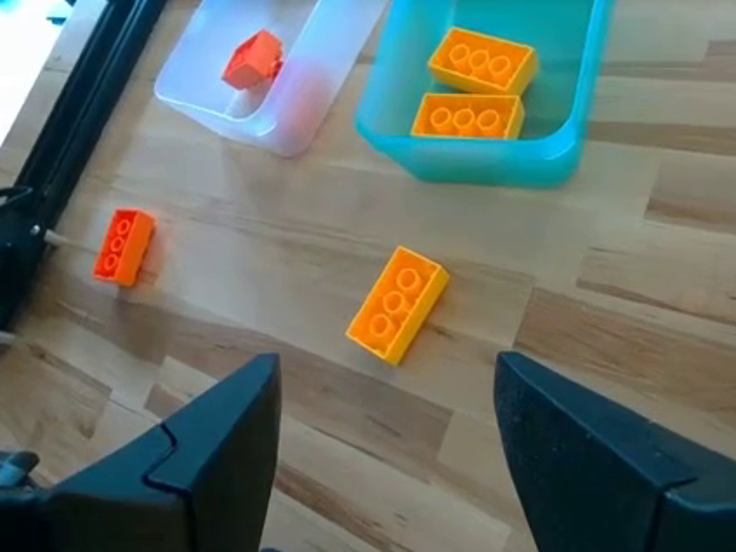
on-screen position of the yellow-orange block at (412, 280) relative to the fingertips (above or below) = above
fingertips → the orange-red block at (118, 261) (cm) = 41.5
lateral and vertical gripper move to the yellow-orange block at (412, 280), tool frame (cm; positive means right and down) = (3.2, 6.5)
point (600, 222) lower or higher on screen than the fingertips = higher
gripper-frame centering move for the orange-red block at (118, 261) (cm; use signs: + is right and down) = (-19.8, 9.6)
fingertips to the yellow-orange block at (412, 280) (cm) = 23.8
